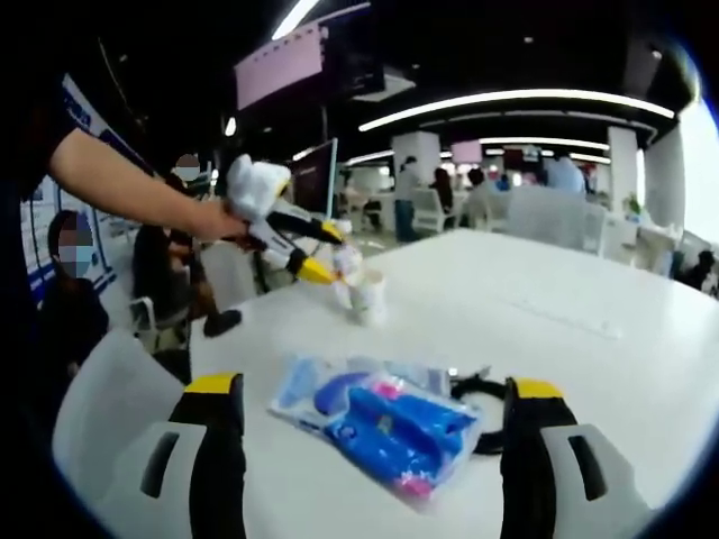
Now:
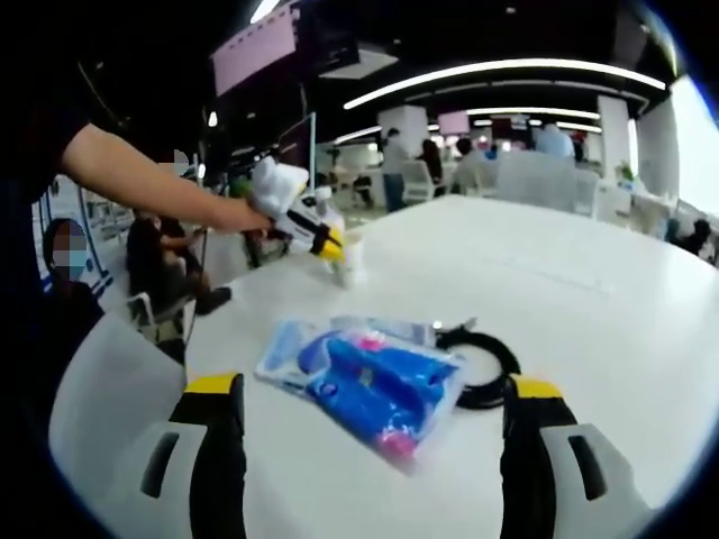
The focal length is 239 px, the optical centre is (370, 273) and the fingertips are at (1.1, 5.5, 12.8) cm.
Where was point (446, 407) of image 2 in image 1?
[463, 456]
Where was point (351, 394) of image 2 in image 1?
[369, 439]
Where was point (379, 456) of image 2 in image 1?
[397, 498]
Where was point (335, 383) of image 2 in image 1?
[353, 427]
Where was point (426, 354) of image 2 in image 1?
[443, 403]
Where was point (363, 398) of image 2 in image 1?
[382, 443]
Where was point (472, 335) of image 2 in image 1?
[486, 383]
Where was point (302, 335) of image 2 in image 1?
[318, 373]
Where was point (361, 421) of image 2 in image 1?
[380, 465]
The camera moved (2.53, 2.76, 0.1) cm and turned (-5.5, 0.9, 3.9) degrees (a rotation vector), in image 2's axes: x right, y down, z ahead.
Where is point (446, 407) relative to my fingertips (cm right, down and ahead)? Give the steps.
Match in image 1: (463, 456)
Lens distortion: too large to triangulate
Depth by eye ≈ 15.7 cm
Right of the camera ≈ 5.9 cm
Down from the camera ≈ 10.4 cm
Offset = (right, down, depth) - fingertips = (5.9, 10.4, 15.7) - (1.1, 5.5, 12.8) = (4.8, 4.9, 2.9) cm
Between the fingers? no
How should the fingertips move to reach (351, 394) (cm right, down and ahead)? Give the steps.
Match in image 1: (369, 439)
Lens distortion: too large to triangulate
Depth by eye ≈ 20.6 cm
Right of the camera ≈ -1.8 cm
Down from the camera ≈ 11.5 cm
Offset = (right, down, depth) - fingertips = (-1.8, 11.5, 20.6) - (1.1, 5.5, 12.8) = (-2.9, 6.0, 7.8) cm
Between the fingers? no
